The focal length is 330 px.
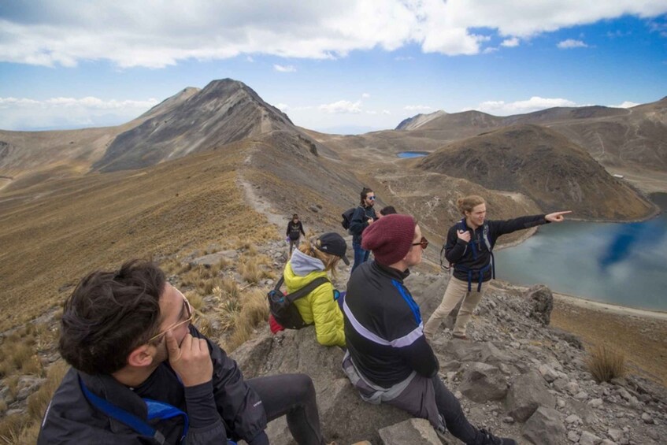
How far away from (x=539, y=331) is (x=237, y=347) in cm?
813

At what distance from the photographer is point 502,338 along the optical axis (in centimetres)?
729

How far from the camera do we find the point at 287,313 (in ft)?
15.0

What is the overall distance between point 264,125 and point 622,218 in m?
71.2

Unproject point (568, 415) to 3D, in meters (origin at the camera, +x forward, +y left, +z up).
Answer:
(4.35, -3.13, -2.57)

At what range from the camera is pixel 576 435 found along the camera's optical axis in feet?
13.2

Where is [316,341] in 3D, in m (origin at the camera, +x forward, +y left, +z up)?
(4.96, 0.26, -1.81)

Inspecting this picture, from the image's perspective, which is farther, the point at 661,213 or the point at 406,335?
the point at 661,213

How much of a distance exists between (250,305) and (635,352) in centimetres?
1932

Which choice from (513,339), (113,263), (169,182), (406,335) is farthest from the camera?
(169,182)

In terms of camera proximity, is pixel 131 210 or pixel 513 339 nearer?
pixel 513 339

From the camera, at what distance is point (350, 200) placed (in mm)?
37969

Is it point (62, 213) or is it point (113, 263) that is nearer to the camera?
point (113, 263)

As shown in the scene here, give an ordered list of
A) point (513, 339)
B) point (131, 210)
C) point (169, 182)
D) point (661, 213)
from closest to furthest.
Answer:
point (513, 339)
point (131, 210)
point (169, 182)
point (661, 213)

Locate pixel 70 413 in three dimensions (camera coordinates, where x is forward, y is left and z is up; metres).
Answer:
(1.85, 1.49, -1.08)

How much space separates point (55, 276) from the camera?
18.4 m

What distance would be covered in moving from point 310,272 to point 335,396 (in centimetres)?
156

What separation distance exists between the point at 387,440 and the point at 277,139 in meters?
44.0

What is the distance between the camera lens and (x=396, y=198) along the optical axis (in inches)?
2148

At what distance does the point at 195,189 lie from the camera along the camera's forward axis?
85.9 ft

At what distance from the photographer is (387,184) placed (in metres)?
60.2

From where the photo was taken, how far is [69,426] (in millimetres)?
1810

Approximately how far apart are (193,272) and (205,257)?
5.01 feet
